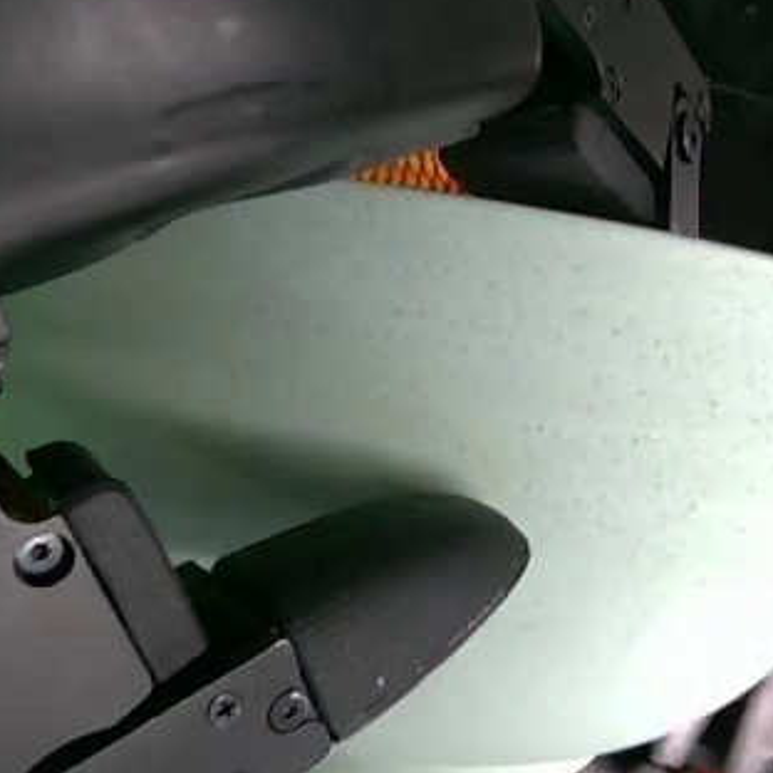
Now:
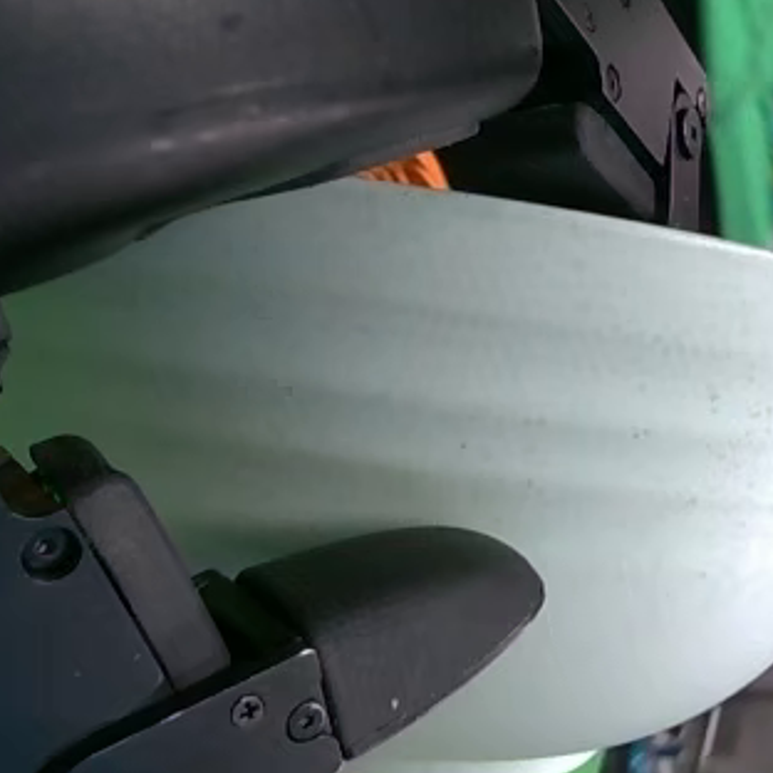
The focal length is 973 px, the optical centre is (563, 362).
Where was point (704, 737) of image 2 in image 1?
hidden
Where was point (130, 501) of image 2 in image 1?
on the gripper
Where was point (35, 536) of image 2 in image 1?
on the gripper
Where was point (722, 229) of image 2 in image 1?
out of view
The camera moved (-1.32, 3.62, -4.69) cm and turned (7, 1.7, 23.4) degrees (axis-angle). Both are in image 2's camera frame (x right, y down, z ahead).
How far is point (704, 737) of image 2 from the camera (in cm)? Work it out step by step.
Same point in image 1: hidden, so can't triangulate
Depth by eye ≈ 336.8 cm
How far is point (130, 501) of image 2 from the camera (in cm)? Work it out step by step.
Same point in image 1: it moves with the camera, so can't triangulate
Depth by eye ≈ 7.7 cm
